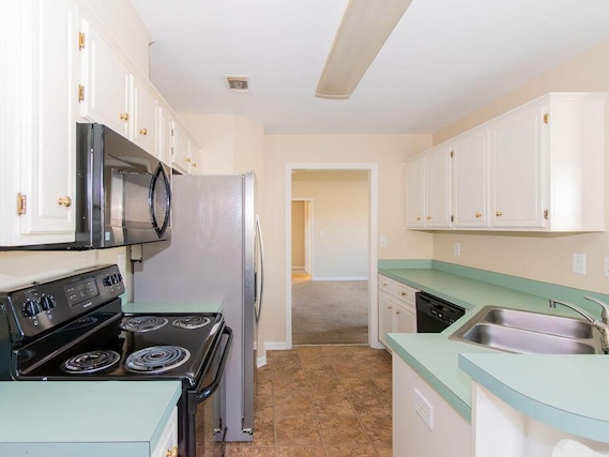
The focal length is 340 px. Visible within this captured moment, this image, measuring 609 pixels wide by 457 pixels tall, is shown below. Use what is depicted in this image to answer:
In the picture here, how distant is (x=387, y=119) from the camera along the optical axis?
338cm

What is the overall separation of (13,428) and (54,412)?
0.29 ft

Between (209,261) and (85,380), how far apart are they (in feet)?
3.62

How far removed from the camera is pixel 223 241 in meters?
2.15

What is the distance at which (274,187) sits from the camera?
3.82 meters

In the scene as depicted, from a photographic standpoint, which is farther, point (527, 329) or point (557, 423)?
point (527, 329)

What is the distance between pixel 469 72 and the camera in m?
2.38

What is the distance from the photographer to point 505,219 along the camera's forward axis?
90.3 inches

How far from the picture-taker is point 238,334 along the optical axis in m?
2.16

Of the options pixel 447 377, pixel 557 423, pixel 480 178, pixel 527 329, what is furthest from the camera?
pixel 480 178

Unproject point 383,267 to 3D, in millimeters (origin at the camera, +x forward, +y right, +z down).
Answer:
(3875, 894, 435)

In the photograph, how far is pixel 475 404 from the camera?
2.57ft

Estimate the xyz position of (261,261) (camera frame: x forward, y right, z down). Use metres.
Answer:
(2.39, -0.30, 0.23)

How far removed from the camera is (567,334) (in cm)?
180

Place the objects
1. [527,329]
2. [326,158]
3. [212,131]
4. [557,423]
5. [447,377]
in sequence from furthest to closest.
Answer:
[326,158]
[212,131]
[527,329]
[447,377]
[557,423]

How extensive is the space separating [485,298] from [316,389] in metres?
1.54

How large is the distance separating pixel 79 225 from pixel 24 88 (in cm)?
40

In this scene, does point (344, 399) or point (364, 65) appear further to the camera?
point (344, 399)

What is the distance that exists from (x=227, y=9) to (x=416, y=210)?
8.62ft

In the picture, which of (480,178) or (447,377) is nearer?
(447,377)

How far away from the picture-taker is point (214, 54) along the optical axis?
2.11m

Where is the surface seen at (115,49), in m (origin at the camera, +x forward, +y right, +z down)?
(1.32, -0.73, -0.69)

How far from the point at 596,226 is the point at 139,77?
2.52 meters
